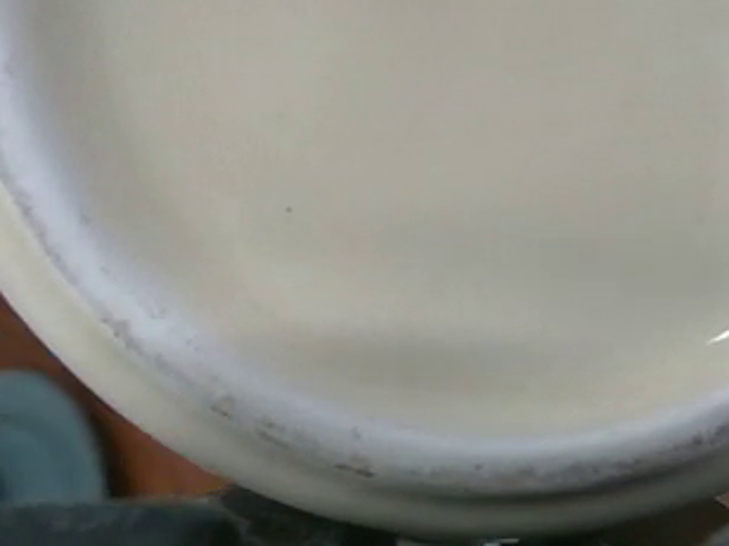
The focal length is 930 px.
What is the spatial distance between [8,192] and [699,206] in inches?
2.12

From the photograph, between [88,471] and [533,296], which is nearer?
[533,296]

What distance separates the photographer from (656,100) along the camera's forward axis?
0.241ft

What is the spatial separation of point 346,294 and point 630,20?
3.2cm

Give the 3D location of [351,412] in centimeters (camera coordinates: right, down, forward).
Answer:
(-0.1, 1.1, 7.2)

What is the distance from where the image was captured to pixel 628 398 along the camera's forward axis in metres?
0.072

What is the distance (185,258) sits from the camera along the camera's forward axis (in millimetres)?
75

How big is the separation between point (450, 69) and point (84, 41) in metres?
0.029

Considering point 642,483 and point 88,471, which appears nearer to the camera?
point 642,483

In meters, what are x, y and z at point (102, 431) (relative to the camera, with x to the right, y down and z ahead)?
(-0.157, 0.096, 0.593)

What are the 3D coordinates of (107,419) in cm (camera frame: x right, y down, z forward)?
(-15.4, 8.9, 59.4)

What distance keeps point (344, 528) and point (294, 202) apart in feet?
0.085

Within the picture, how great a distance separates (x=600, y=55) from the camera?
0.243 feet

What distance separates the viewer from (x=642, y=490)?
73mm

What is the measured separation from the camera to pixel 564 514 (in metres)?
0.076

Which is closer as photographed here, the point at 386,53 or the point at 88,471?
the point at 386,53

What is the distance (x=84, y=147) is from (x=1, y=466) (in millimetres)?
595

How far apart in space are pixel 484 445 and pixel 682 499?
0.018 m

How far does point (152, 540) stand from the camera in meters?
0.035

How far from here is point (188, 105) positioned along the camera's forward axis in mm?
76

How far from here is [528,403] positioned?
0.072 m
